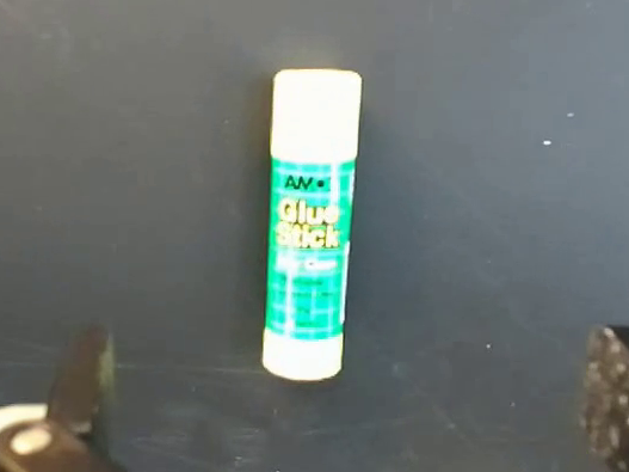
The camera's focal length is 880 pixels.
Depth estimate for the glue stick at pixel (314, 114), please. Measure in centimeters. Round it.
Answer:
31 cm
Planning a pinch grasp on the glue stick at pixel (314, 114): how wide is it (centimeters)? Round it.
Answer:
3 cm
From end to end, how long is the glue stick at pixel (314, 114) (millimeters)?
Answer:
115 mm
